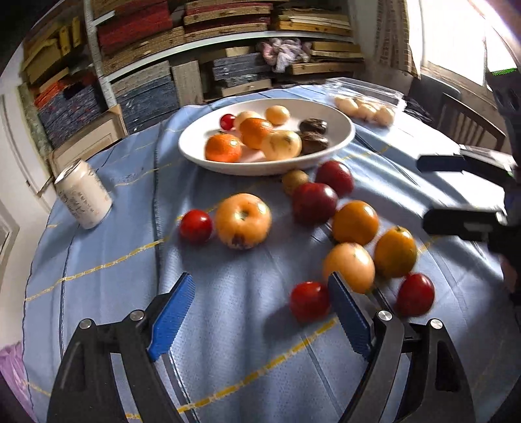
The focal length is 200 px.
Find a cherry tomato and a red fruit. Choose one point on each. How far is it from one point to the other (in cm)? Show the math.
Cherry tomato: pixel (196, 226), depth ≈ 16.4 cm
Red fruit: pixel (333, 173), depth ≈ 17.3 cm
Offset across the image ≈ 13.1 cm
Depth offset = 17.3 − 16.4 = 0.9 cm
Distance = √(offset across the image² + depth offset²) = √(13.1² + 0.9²) = 13.1 cm
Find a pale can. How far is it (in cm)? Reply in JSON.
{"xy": [91, 212], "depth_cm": 19.8}
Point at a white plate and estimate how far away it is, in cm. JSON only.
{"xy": [254, 163], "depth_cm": 18.8}
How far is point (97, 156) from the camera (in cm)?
42.9
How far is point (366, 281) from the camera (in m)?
0.115
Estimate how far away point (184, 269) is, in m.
0.157
